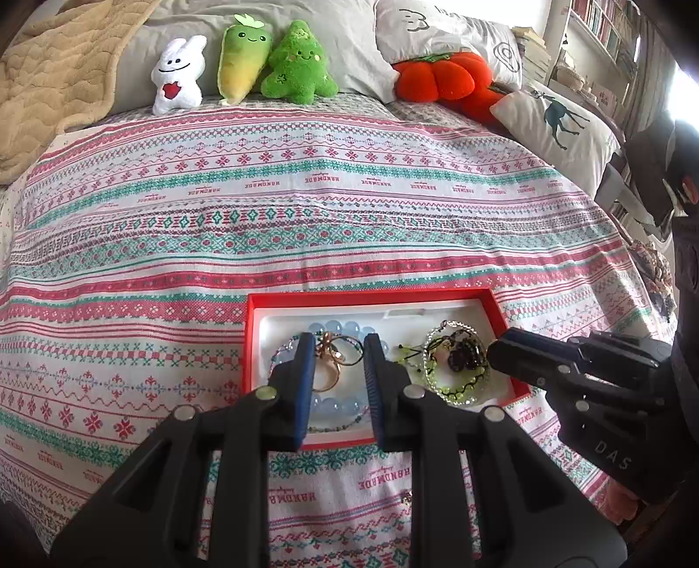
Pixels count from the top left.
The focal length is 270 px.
Q: Need the closer of pixel (x=229, y=278) and pixel (x=262, y=68) to the camera. Answer in a sentence.
A: I'd say pixel (x=229, y=278).
Q: Which of pixel (x=200, y=243) and pixel (x=499, y=390) is at the front, depth-wise? Tell me briefly.
A: Pixel (x=499, y=390), I think.
Q: What's the distance from my viewpoint to pixel (x=494, y=97)? Tell me briefly.
A: 54.2 cm, roughly.
Q: If you measured straight from pixel (x=128, y=181) to pixel (x=499, y=390) with a ruler, what would you get? Answer in a sentence.
A: It comes to 44.1 cm.
Q: Please tell me the depth of pixel (x=128, y=181) as seen from the camera. Tell me briefly.
A: Somewhere near 25.2 cm.
Q: Need depth of pixel (x=330, y=133) from the camera. Answer in a sentence.
A: It's roughly 33.4 cm from the lens.
